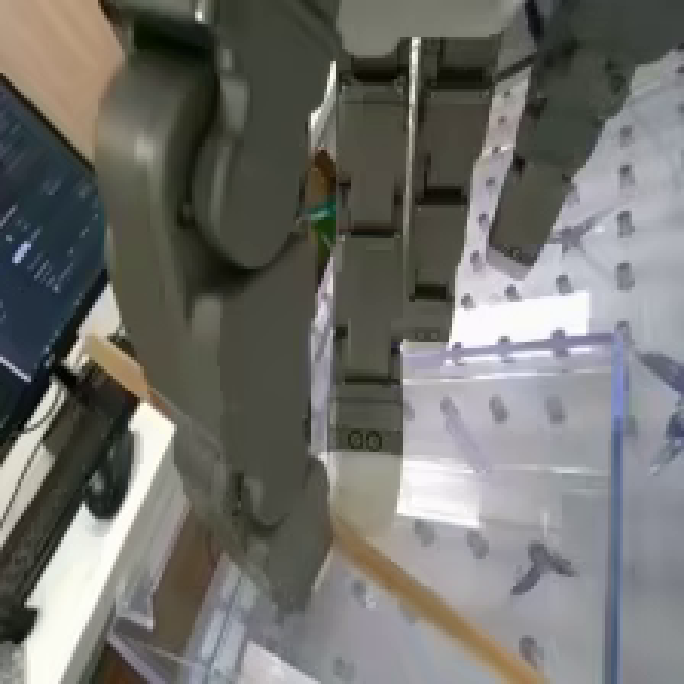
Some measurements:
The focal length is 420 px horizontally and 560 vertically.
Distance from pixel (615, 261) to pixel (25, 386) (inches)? 34.7 in
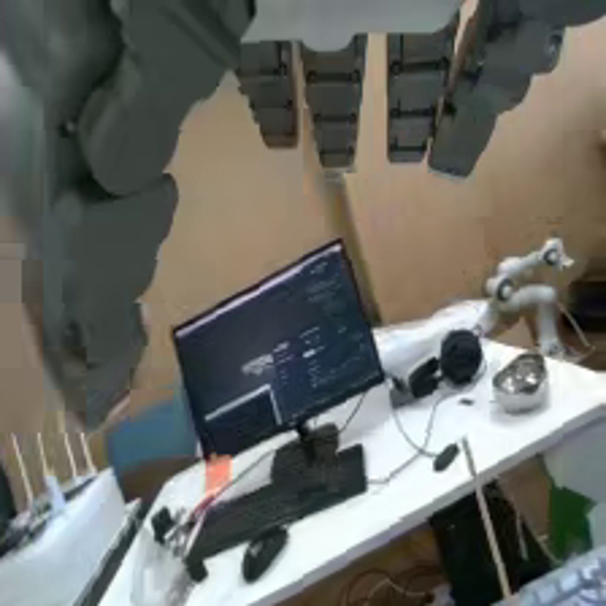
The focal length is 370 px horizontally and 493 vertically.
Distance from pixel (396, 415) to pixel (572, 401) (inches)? 16.5 in
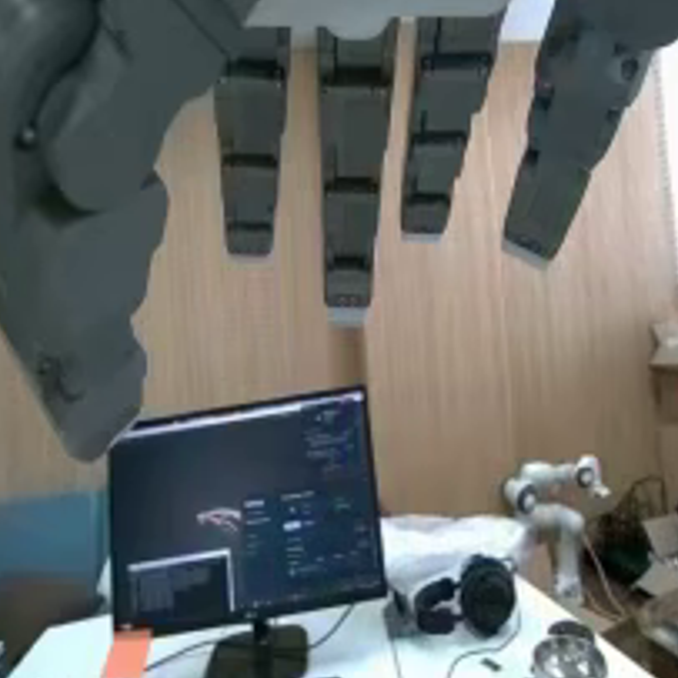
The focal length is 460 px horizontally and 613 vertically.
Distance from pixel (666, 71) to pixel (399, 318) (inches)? 93.1 in
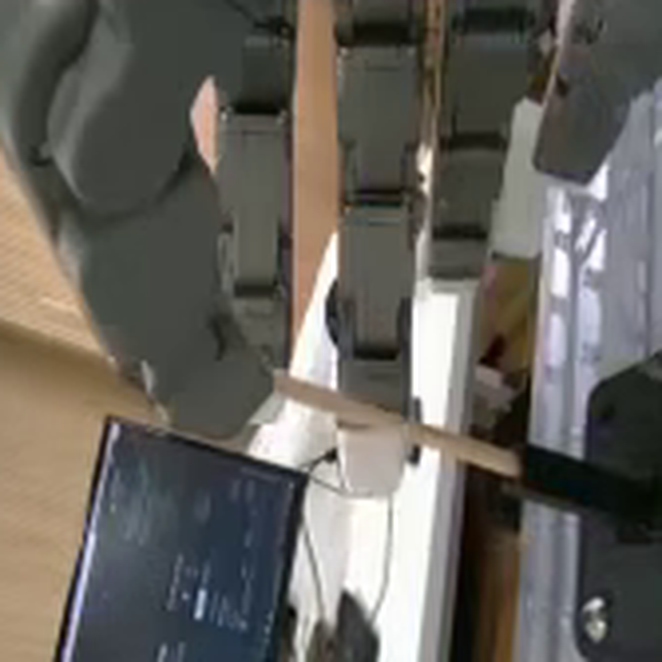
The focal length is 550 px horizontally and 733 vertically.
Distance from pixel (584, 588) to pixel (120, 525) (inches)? 31.5 in
